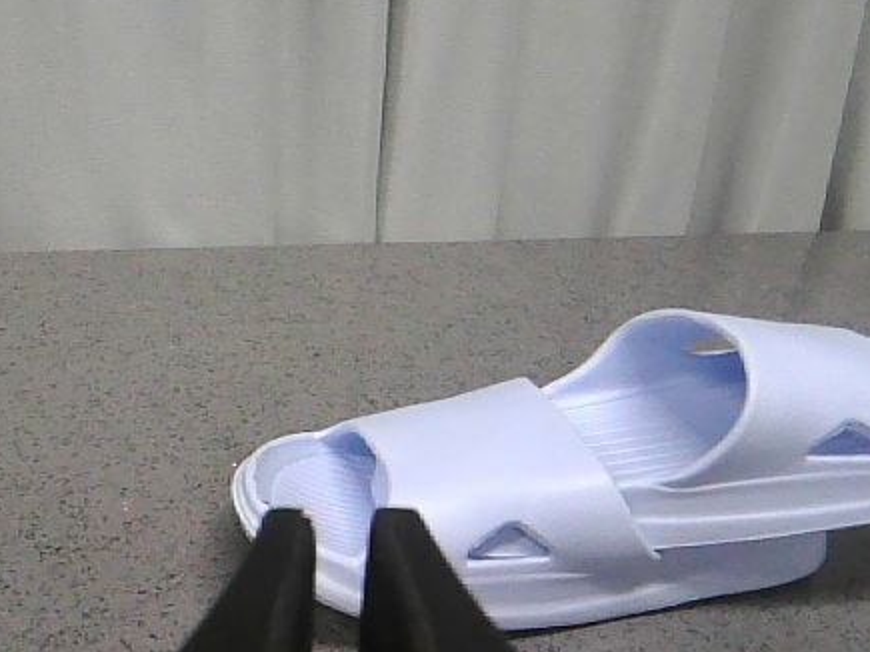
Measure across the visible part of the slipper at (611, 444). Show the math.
Actual size ≈ 10.4 cm
Edge pixels: (594, 354), (644, 609)
Size in pixels = √((644 - 594)² + (609 - 354)²) = 260 px
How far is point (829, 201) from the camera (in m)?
0.834
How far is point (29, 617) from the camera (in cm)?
32.7
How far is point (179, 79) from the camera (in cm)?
60.2
